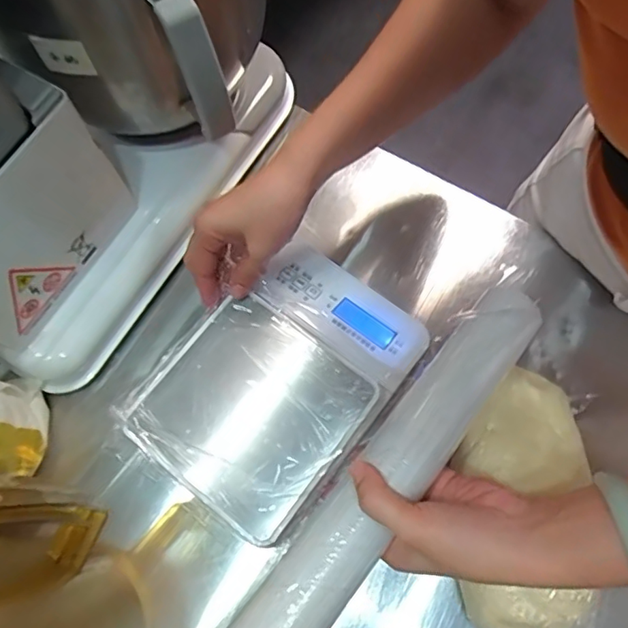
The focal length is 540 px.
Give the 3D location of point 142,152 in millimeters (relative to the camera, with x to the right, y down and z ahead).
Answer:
(-157, -148, 495)

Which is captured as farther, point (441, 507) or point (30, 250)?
point (30, 250)

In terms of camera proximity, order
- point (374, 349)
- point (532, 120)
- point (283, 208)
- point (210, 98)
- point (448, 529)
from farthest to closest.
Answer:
point (532, 120)
point (374, 349)
point (283, 208)
point (210, 98)
point (448, 529)

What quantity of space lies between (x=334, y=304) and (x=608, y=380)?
0.26 metres

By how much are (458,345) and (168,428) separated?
0.22 meters

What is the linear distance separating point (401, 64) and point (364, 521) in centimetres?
31.3

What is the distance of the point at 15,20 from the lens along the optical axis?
1.082 feet

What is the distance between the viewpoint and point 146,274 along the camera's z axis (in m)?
0.48

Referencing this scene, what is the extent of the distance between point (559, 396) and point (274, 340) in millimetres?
231

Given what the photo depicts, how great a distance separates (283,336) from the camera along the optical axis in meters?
0.44

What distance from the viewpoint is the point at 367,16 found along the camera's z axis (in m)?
1.88

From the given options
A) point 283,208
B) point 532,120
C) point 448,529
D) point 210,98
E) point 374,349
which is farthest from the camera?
point 532,120

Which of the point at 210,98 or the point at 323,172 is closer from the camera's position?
the point at 210,98

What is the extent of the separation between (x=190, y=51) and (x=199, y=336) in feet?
0.69

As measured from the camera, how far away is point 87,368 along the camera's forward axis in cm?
46.7

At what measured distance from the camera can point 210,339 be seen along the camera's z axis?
0.44 metres

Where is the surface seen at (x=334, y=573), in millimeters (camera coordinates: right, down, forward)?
(12, 150, 314)

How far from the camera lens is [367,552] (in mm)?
321

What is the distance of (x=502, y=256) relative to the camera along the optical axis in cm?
51.2

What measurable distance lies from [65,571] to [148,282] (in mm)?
245

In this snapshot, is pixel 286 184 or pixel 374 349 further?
pixel 374 349

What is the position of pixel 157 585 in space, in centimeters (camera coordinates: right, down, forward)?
(-12.4, 21.4, 42.6)

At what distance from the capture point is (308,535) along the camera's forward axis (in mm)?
329
